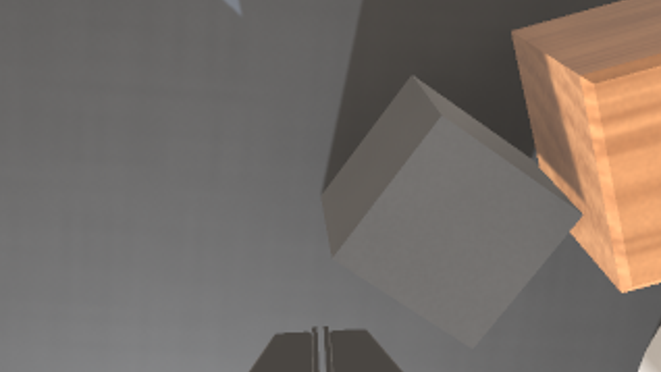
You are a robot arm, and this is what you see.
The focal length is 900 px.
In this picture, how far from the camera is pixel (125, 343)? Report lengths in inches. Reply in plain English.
6.6 inches.
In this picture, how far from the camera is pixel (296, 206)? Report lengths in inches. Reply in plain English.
6.3 inches.
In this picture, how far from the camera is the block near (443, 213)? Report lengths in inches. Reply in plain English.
5.3 inches.
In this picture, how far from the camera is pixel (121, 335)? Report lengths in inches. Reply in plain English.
6.6 inches.
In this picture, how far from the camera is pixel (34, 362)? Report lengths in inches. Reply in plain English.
6.6 inches.
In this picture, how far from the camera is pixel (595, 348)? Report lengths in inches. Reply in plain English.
6.9 inches.
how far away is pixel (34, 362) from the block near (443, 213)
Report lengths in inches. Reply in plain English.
About 3.3 inches apart.
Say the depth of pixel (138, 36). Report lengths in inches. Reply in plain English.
5.9 inches.
